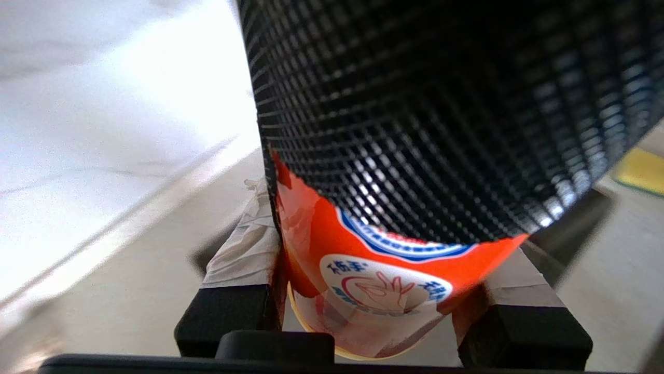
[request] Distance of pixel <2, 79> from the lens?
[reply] approximately 12.9 inches
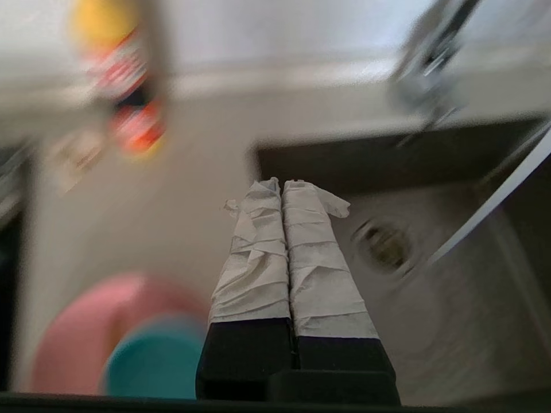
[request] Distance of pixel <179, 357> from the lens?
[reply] approximately 15.1 inches
